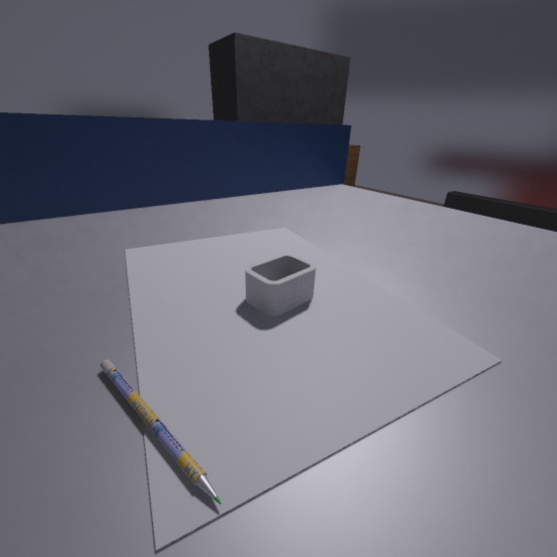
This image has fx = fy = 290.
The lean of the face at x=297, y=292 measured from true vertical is 0 degrees.
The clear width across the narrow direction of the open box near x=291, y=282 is 1.6 in.
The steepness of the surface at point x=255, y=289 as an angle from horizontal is 90 degrees.
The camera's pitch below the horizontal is 28 degrees.
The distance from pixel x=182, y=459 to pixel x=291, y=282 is 7.1 in.
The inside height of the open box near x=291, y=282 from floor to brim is 1.3 in.
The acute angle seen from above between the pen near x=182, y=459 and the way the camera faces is 50 degrees.
